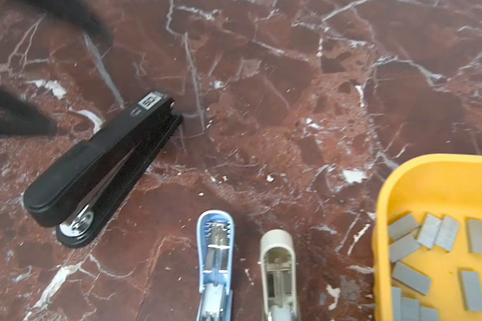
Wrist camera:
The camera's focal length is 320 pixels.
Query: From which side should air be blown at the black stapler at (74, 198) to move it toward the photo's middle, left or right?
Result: left
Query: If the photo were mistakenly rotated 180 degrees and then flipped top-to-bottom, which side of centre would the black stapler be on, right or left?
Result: right
